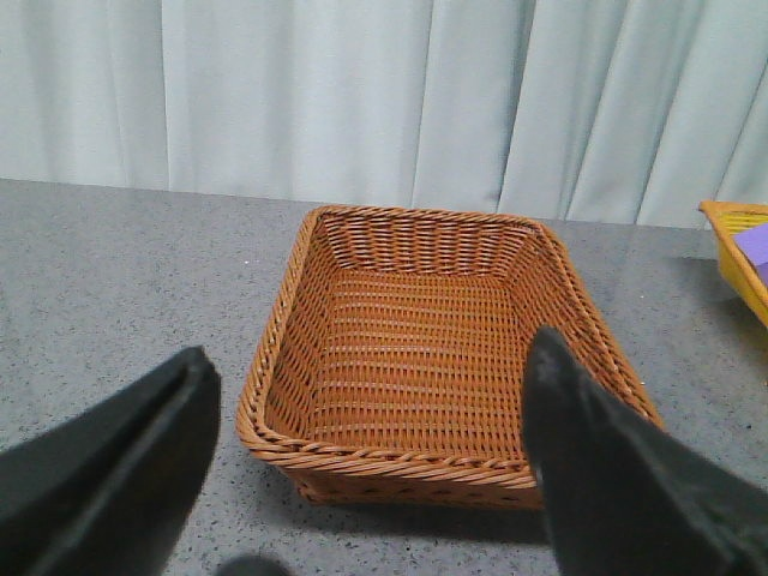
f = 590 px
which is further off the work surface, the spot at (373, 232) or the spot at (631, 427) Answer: spot at (631, 427)
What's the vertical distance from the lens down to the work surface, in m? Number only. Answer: 0.295
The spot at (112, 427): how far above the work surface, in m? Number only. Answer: 0.236
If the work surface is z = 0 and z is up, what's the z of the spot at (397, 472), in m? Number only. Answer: 0.065
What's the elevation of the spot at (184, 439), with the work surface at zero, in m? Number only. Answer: 0.225
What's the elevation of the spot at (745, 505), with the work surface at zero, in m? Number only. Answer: 0.243
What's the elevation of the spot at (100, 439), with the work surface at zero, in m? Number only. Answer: 0.237
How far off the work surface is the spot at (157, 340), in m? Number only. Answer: 0.000
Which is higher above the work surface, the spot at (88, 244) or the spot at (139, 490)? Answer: spot at (139, 490)
